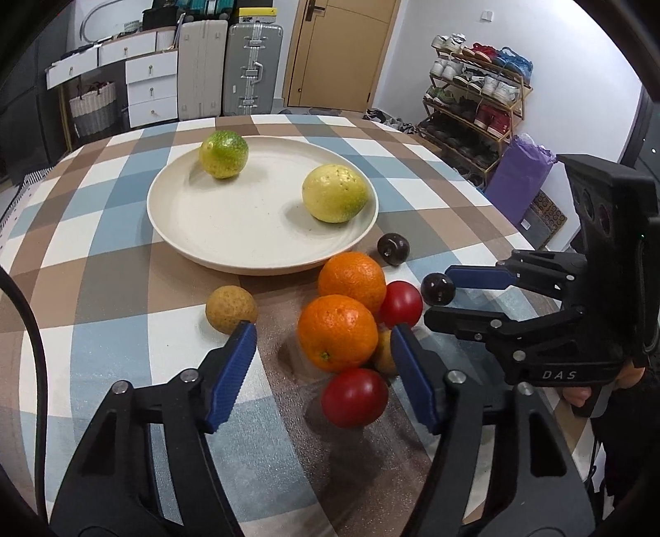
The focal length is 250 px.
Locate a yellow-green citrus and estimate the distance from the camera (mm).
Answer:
[335,193], 209 mm

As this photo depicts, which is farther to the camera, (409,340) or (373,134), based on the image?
(373,134)

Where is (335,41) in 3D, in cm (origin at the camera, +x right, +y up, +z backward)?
(10.8, 197.0, -167.1)

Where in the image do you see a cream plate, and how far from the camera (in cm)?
[231,231], 21.1 cm

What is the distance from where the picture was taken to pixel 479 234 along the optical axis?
0.299 metres

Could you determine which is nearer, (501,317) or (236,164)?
(501,317)

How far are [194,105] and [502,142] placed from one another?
2070mm

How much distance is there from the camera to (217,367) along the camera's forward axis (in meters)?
0.078

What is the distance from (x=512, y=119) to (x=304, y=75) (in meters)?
1.767

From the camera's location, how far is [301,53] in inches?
66.44

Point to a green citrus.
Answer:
(224, 154)

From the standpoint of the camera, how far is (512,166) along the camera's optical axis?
1.125m

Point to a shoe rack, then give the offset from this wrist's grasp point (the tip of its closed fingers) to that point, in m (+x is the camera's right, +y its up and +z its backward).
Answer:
(474, 103), offset (1.052, 1.111, -1.149)

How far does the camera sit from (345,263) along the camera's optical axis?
161mm

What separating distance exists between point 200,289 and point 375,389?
13.8 cm

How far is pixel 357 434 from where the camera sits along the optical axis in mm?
124

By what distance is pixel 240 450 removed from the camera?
0.346ft

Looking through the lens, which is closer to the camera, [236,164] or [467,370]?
[467,370]

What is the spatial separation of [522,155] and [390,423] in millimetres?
1599

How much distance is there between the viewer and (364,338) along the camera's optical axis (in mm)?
125

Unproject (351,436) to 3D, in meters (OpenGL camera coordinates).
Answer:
(0.016, -0.104, -0.123)
